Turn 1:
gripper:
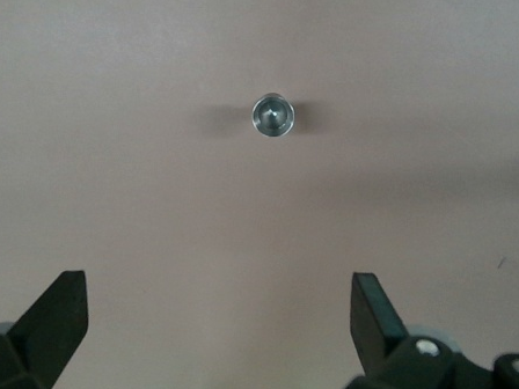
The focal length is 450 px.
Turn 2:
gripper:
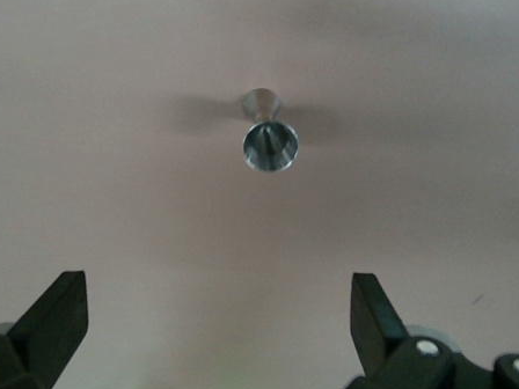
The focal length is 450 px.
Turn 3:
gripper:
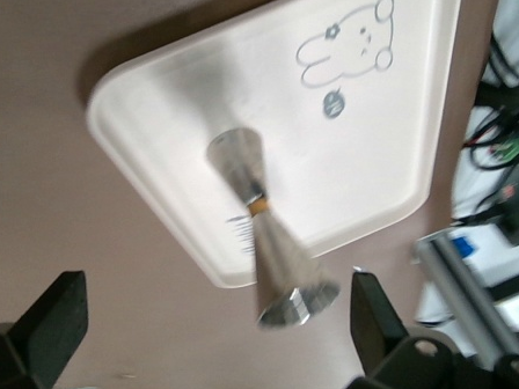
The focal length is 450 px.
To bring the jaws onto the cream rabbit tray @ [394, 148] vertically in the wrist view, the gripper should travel 1 inch up.
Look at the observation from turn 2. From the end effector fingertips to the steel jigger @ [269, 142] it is 9 inches.
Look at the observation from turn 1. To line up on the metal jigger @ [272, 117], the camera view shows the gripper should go up.
